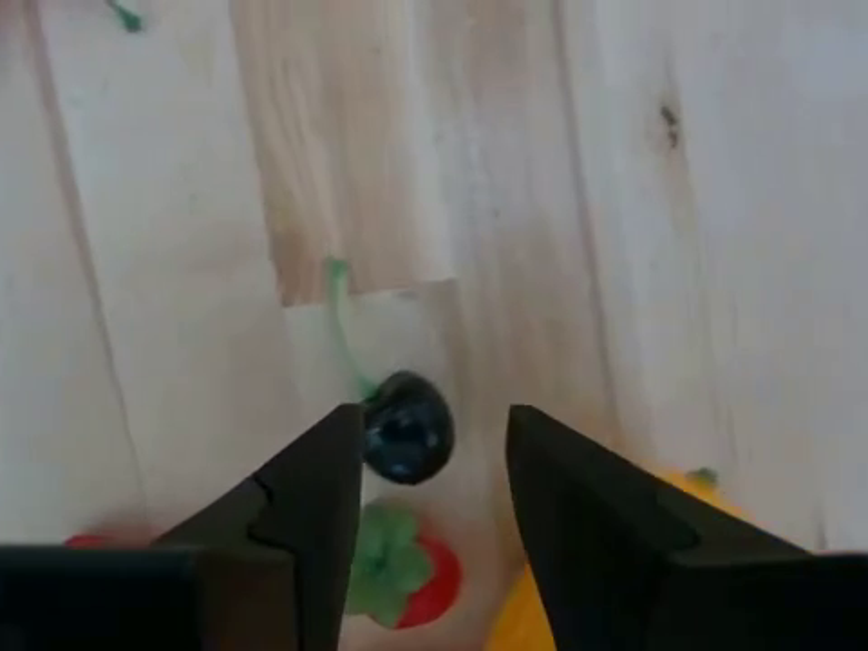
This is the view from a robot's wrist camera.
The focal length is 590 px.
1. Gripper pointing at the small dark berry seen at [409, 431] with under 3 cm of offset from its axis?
yes
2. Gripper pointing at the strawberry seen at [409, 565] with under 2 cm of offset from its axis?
no
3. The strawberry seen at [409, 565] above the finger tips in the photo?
No.
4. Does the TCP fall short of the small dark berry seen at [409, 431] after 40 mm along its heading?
no
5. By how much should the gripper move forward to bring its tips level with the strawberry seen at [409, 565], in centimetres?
Approx. 1.2 cm.
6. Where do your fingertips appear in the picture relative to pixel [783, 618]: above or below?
Above.
